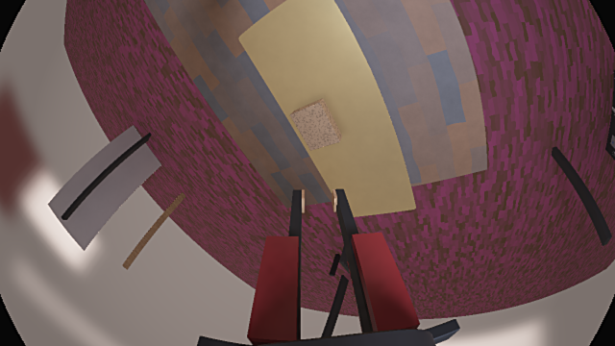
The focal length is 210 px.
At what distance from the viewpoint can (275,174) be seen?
590 millimetres

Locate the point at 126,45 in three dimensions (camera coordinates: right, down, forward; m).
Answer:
(-1.796, -1.262, 1.182)

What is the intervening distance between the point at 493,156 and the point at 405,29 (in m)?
1.098

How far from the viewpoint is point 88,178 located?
1.393 m

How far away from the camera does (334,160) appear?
0.483 meters

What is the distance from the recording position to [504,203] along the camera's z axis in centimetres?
96.8

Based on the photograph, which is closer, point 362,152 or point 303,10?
point 303,10

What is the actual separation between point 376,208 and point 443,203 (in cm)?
99.1

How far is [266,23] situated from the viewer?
322mm

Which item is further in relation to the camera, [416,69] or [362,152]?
[362,152]

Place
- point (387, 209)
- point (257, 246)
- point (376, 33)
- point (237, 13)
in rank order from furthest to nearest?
point (257, 246) > point (387, 209) > point (237, 13) > point (376, 33)

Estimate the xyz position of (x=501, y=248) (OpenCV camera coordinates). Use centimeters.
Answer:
(179.4, 69.9, 120.8)

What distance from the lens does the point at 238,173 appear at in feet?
5.678

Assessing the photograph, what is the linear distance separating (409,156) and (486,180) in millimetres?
1060

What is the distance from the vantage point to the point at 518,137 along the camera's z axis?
706 millimetres

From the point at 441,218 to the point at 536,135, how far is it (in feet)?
2.967

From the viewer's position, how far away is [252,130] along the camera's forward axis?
51.3 centimetres
